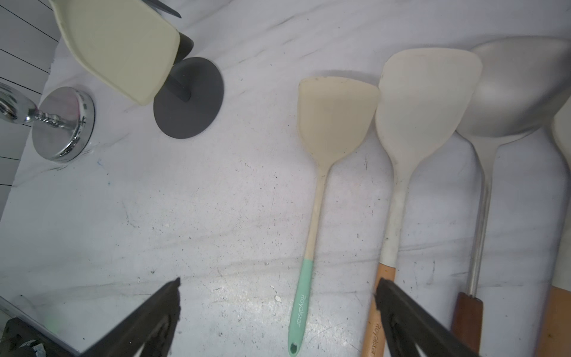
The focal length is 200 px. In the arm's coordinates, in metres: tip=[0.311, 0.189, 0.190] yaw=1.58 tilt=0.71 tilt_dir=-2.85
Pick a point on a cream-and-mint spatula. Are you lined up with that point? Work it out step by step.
Cream-and-mint spatula: pixel (336, 117)
Where the gripper would land if lowered vertically: (308, 251)
Offset right in the picture ≈ 0.040 m
Offset up in the picture ≈ 0.154 m
Picture right, in the arm's axes = (cos(yaw), sin(yaw)) = (cos(1.58), sin(1.58)) = (-0.009, 1.000)
Picture up, in the arm's axes = (-sin(yaw), cos(yaw)) = (-1.000, -0.009)
Move = offset right × picture right + offset up × picture up = 0.040 × (-0.009, 1.000) + 0.154 × (-1.000, -0.009) = (-0.154, 0.039) m
Target = tip + move = (0.311, 0.189) + (-0.154, 0.039) = (0.157, 0.228) m
Length of the move = √((-0.154)² + 0.039²) = 0.159 m
Lined up (within 0.02 m)? 0.159 ≥ 0.02, so no
